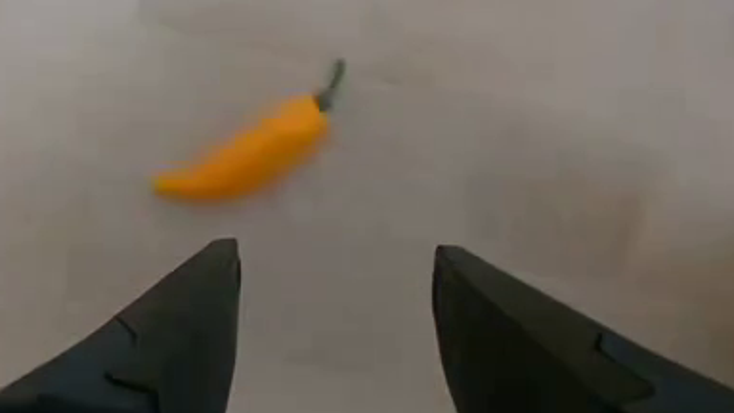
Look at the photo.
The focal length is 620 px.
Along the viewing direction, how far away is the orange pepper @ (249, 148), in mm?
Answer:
170
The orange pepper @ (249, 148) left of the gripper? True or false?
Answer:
true
